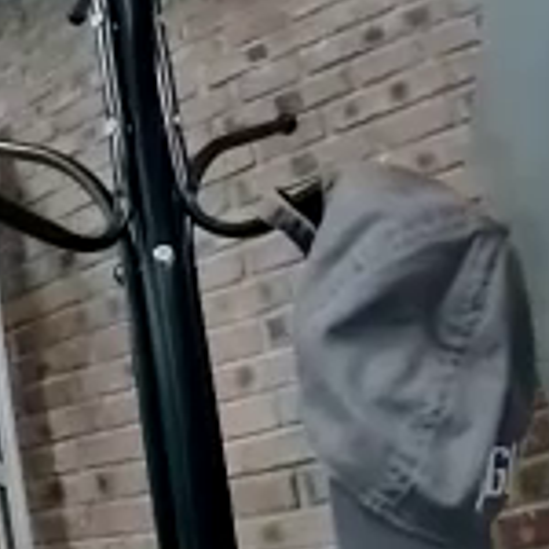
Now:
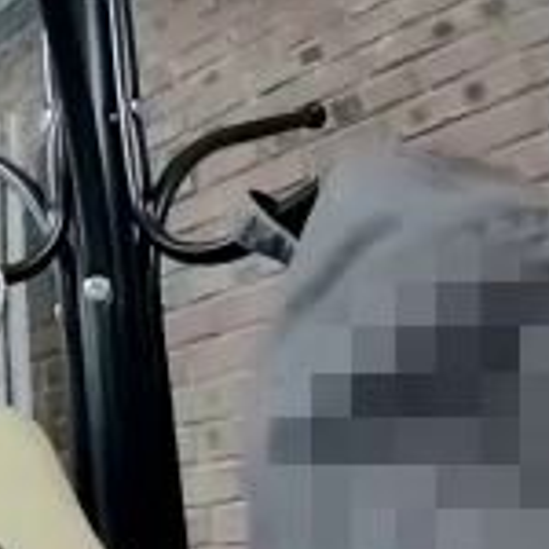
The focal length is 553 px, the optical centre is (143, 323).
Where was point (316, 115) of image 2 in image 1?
[290, 120]
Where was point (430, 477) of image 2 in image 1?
[403, 354]
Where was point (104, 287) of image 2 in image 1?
[163, 255]
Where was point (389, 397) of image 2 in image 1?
[380, 310]
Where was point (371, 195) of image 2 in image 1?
[367, 197]
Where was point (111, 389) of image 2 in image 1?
[170, 329]
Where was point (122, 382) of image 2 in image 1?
[177, 323]
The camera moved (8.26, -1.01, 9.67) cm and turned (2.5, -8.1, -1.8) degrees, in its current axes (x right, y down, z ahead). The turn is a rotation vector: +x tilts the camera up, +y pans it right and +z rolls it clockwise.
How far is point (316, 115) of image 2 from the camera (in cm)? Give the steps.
In image 1: (290, 120)
Lens distortion: too large to triangulate
Estimated depth ≈ 39.7 cm
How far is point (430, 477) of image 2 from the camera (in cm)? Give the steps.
In image 1: (403, 354)
Lens distortion: too large to triangulate
Estimated depth ≈ 13.0 cm
